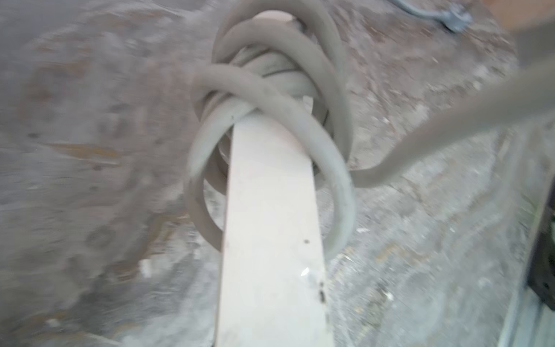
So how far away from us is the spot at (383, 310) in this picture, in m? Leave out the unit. 0.232
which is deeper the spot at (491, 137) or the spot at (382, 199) spot at (491, 137)
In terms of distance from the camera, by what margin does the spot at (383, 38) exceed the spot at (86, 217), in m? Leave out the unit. 0.163
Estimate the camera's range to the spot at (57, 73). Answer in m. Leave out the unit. 0.191
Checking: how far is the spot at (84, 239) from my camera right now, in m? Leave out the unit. 0.167
